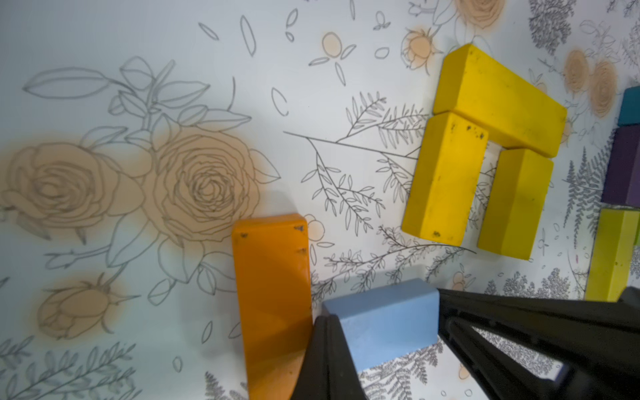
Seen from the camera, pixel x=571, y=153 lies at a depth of 17.2 centimetres.
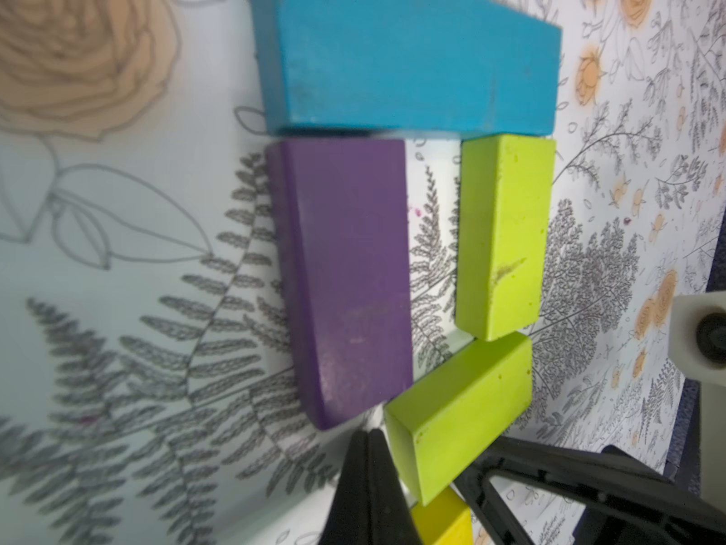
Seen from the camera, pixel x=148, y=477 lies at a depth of 6.6 centimetres.
